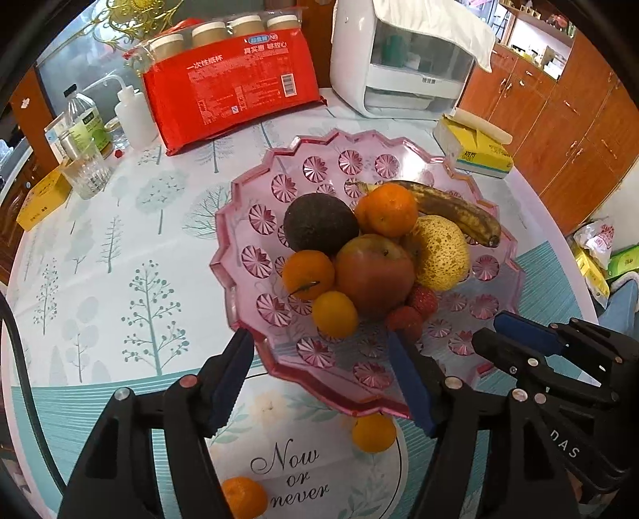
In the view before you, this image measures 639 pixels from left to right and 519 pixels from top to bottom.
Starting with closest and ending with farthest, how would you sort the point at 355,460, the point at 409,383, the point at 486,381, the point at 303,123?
the point at 409,383, the point at 355,460, the point at 486,381, the point at 303,123

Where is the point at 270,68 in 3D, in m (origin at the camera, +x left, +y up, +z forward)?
(0.076, 0.323, 0.287)

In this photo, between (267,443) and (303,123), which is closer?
(267,443)

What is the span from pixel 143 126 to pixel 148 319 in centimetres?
36.7

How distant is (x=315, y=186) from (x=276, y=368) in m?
0.188

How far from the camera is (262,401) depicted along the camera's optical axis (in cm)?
18.2

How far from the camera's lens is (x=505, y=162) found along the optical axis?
31.2 centimetres

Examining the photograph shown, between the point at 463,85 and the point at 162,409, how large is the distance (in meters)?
0.615

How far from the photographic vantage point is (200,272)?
23.2cm

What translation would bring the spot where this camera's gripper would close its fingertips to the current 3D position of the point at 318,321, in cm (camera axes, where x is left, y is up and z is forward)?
(-0.1, -0.2, 4.3)

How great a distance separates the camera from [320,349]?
0.165 m

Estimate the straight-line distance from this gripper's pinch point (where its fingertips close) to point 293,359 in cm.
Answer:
2.6

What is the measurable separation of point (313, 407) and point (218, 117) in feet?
1.295

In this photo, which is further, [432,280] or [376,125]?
[376,125]

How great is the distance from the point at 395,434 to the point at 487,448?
132 millimetres

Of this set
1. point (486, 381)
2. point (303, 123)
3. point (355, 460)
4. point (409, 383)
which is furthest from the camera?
point (303, 123)

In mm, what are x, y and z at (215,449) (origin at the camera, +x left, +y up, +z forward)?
(89, -155, 157)

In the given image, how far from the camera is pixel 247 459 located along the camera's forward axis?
0.513ft

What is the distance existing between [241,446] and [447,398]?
0.178 metres

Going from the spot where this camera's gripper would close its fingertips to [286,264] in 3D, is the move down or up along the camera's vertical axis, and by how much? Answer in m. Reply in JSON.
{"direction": "up", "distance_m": 0.039}

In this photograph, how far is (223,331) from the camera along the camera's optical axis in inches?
8.15

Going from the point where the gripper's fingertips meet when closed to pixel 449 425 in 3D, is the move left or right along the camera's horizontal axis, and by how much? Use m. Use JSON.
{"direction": "right", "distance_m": 0.040}

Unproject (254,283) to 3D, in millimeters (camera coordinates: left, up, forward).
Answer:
(46, -9, 175)

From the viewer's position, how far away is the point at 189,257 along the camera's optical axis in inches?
9.38

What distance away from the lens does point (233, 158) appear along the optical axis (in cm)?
31.3

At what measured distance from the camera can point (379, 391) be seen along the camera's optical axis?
0.137m

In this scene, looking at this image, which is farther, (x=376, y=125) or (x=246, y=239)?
(x=376, y=125)
